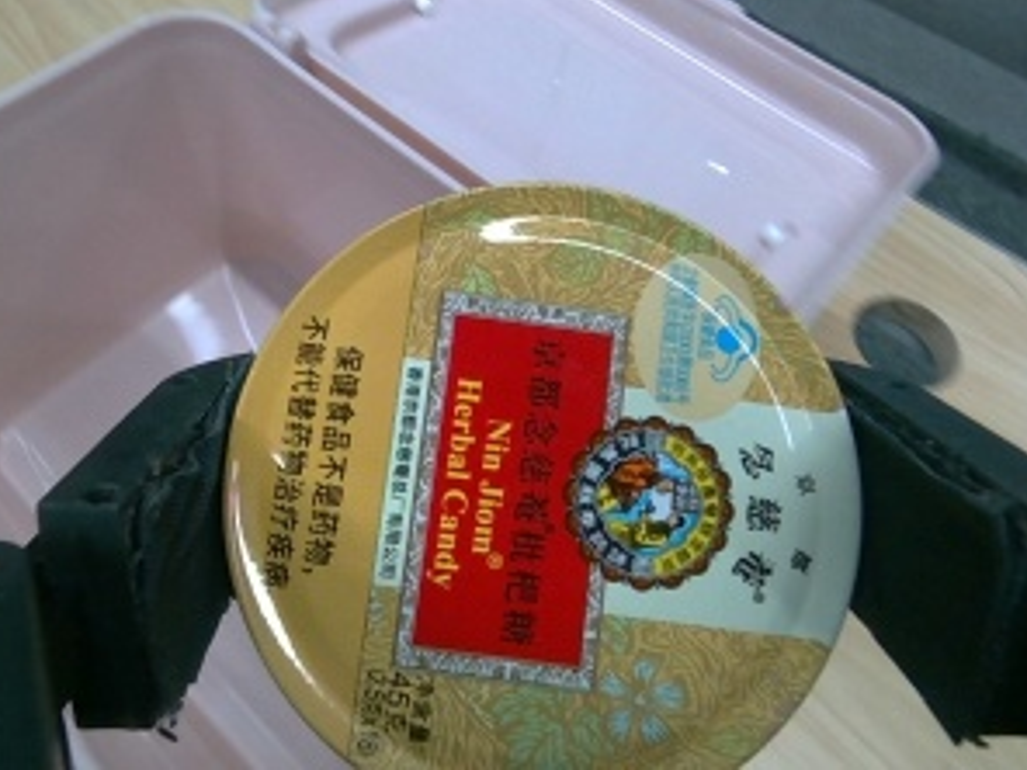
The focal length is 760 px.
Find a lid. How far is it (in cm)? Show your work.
Position in the image: (546, 480)
Edge pixels: (230, 476), (855, 476)
Size in the image = 855 − 230 = 625 px
True size ≈ 6.5 cm
Distance from the camera = focal length × true size ÷ size in the image = 760 × 6.5 ÷ 625 = 7.9 cm
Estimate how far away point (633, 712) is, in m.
0.073
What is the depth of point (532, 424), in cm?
7.8
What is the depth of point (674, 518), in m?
0.077
